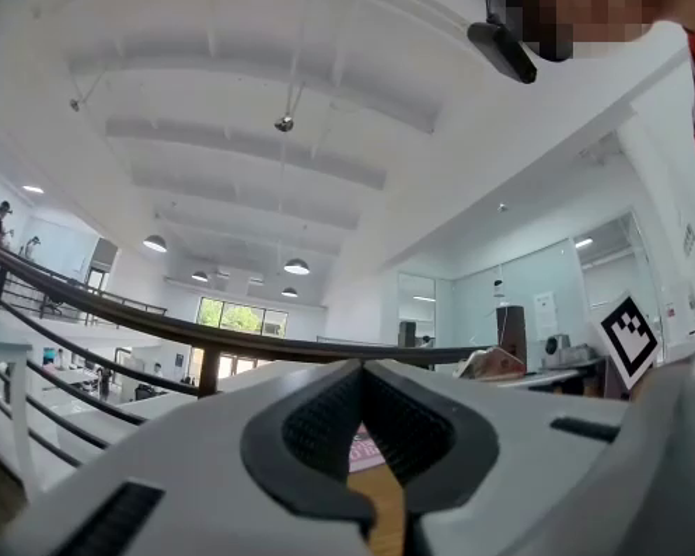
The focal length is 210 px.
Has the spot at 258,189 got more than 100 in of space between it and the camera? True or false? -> true
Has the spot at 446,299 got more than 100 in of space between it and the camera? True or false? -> true
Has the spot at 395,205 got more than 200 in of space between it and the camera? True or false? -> false
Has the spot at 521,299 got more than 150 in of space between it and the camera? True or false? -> false
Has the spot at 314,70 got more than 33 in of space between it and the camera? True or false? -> true
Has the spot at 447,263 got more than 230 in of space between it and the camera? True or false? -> false
